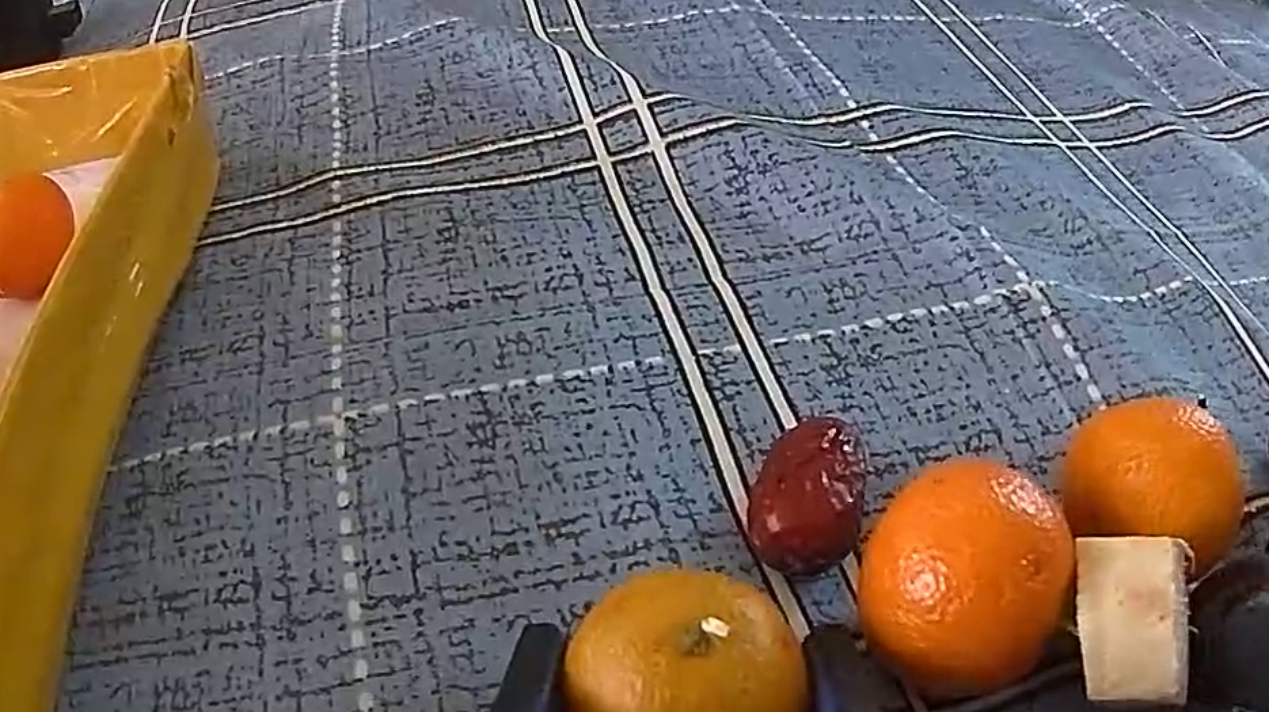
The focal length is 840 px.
Operator: If this photo were turned upside down, would the cut white chunk show up to the right or left of the red date?
Robot: left
Operator: Would moving the yellowish orange at pixel (687, 689) a bit to the left, as the camera sees it, bring it sideways closer to the cut white chunk?
Robot: no
